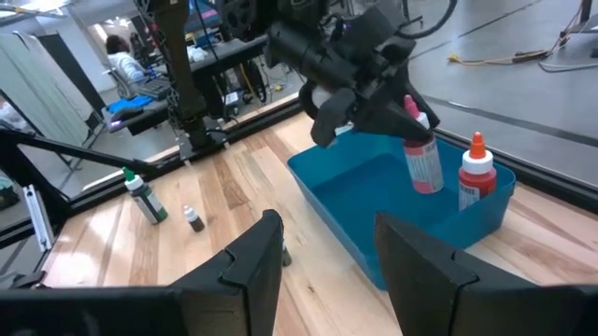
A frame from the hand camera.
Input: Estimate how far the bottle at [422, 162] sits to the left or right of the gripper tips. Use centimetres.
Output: right: 12.7 cm
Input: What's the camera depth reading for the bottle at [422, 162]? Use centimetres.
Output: 34.1 cm
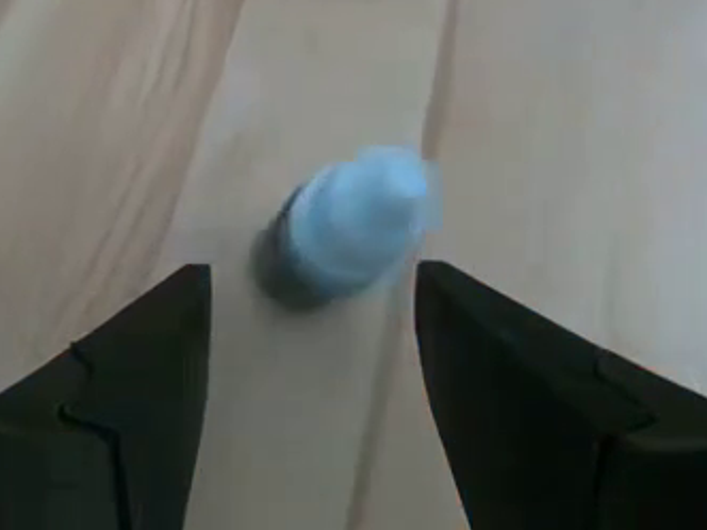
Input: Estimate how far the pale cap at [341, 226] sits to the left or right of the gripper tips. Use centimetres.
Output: right: 0.4 cm
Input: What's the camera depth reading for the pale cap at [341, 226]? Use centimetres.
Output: 11.0 cm
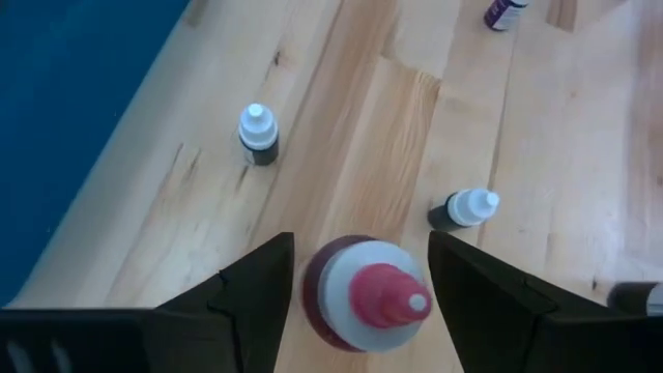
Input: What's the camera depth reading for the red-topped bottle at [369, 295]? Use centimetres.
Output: 8.0 cm
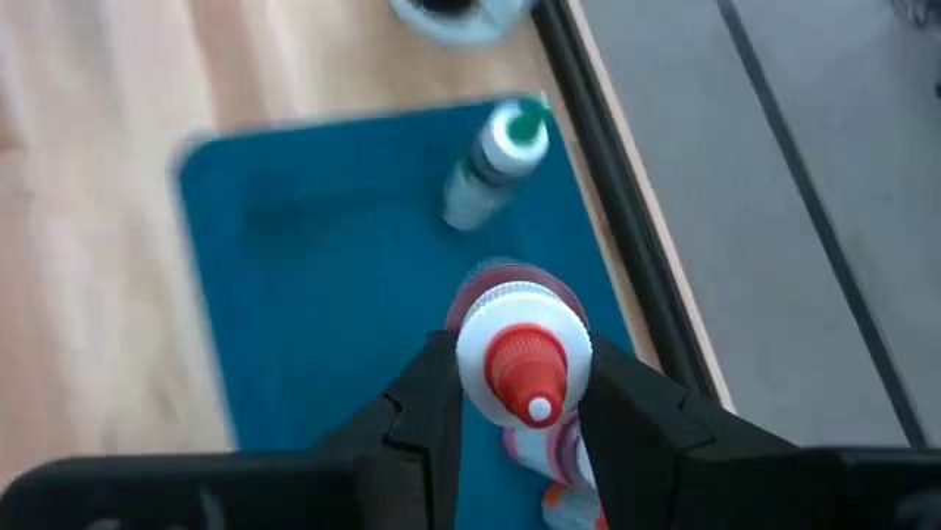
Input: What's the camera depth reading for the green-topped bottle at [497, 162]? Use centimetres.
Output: 22.7 cm
